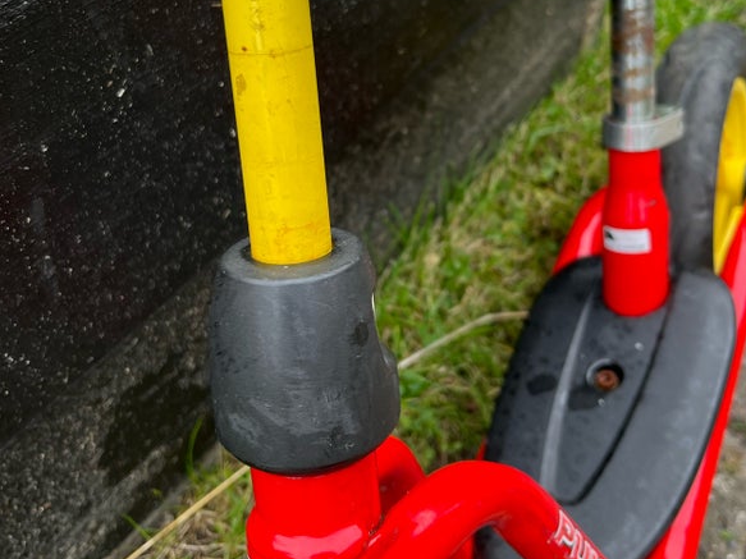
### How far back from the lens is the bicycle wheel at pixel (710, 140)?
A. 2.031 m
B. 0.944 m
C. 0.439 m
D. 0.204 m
B

